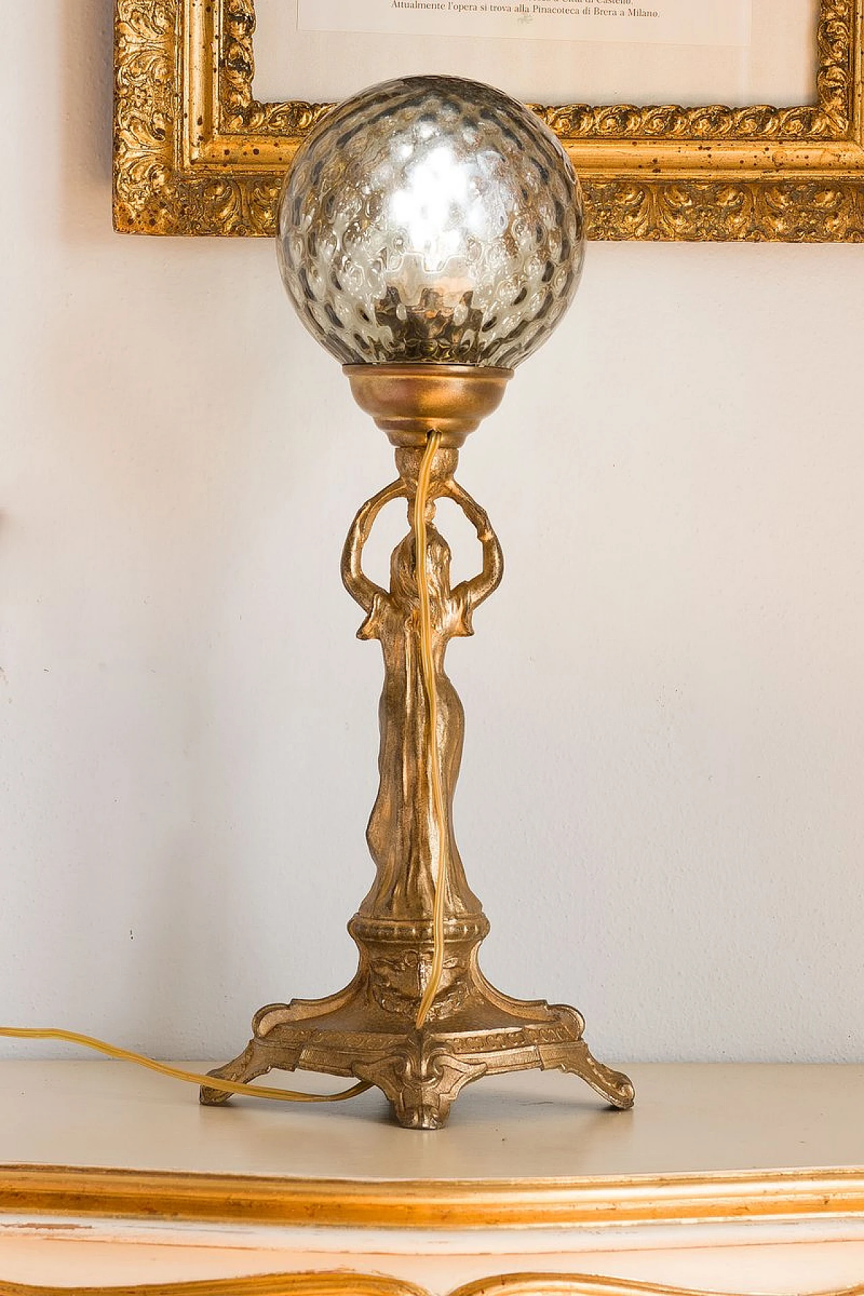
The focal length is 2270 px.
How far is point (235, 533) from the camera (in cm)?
125.2
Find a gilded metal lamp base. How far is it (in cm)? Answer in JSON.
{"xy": [414, 821], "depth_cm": 107.2}
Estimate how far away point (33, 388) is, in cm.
124.7
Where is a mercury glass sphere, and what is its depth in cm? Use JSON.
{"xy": [432, 227], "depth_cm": 102.1}
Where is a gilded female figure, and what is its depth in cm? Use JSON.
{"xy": [408, 696], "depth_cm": 107.9}
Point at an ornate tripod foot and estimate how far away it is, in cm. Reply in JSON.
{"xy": [426, 1051], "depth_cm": 103.6}
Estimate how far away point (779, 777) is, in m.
1.261
